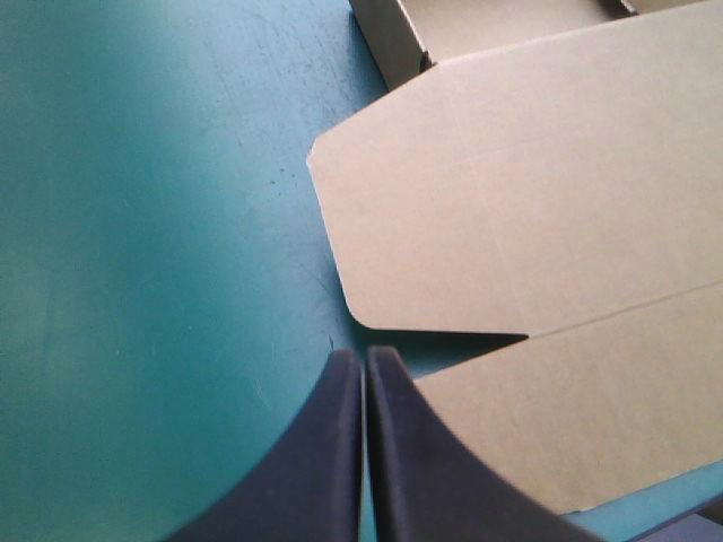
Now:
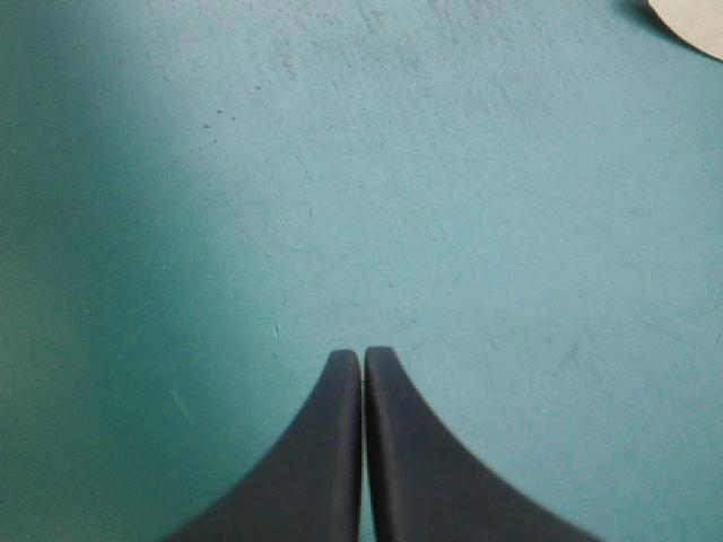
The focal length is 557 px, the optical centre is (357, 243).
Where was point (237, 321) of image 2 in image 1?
[301, 335]
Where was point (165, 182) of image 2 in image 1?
[242, 227]
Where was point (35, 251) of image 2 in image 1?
[149, 282]
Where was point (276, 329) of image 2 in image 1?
[330, 341]
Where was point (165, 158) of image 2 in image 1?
[242, 208]
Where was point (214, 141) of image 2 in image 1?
[278, 194]
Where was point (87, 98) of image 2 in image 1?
[180, 160]
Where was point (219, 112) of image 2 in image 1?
[282, 170]
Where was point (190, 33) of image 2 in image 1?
[256, 104]
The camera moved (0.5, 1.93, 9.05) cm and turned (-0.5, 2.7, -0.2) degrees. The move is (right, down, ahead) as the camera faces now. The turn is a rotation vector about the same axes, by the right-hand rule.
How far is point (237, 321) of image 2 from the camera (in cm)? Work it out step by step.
In image 1: (301, 335)
Lens distortion: small
With the camera's turn undone = (301, 335) rotated by (0.5, -2.7, 0.2) degrees = (274, 330)
Shift in x = 274 − 237 = 37 px
Pixels from centre = 274 − 357 = -83 px
Depth = (focal length × move right − pixels from centre × move ahead) / shift = (557 × 0.5 − (-83) × 9.05) / 37 = (278.5 − (-751.15)) / 37 = 1029.65 / 37 = 27.8 cm
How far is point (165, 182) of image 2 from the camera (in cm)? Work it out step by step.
In image 1: (242, 227)
Lens distortion: small
With the camera's turn undone = (242, 227) rotated by (0.5, -2.7, 0.2) degrees = (214, 221)
Shift in x = 214 − 165 = 49 px
Pixels from centre = 214 − 357 = -143 px
Depth = (focal length × move right − pixels from centre × move ahead) / shift = (557 × 0.5 − (-143) × 9.05) / 49 = (278.5 − (-1294.15)) / 49 = 1572.65 / 49 = 32.1 cm
